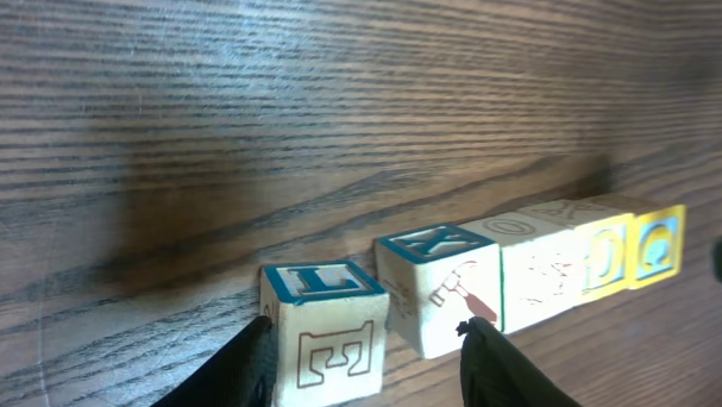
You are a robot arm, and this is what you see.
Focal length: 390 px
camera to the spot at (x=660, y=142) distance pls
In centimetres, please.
18.1 centimetres
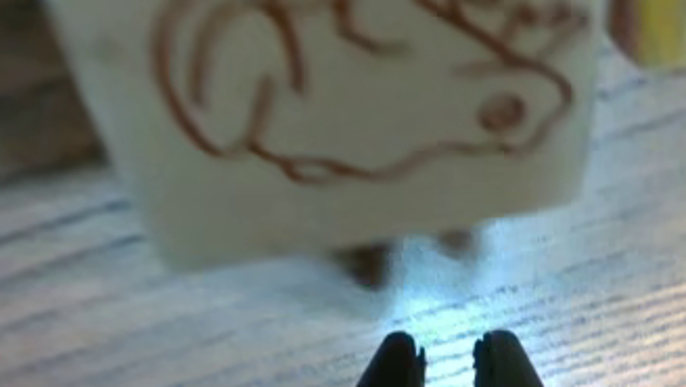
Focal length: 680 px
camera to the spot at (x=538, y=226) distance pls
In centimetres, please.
9.4 centimetres
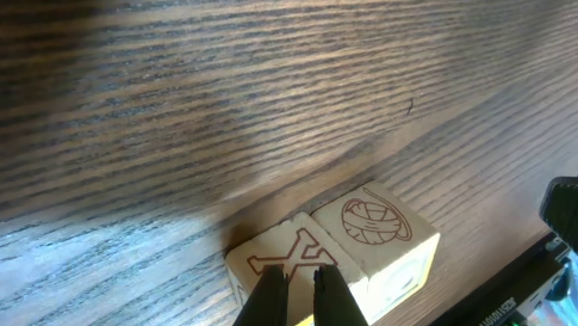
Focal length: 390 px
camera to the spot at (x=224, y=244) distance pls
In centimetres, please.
11.3 centimetres
